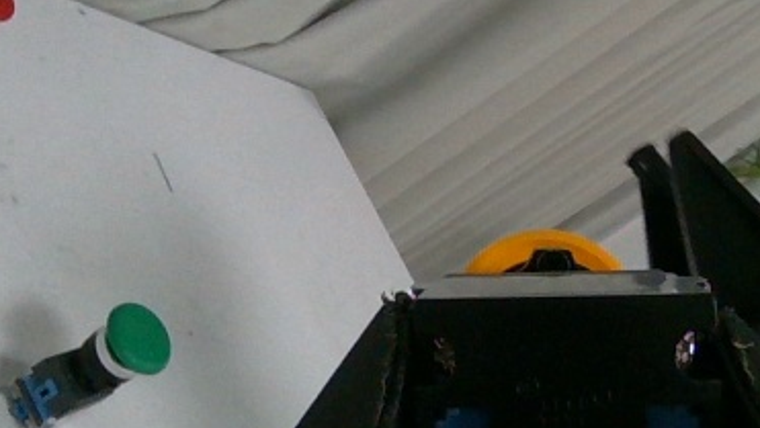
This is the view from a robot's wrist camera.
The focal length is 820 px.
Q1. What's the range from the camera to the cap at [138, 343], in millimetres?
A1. 397 millimetres

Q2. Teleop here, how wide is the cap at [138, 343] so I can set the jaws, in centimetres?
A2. 3.2 centimetres

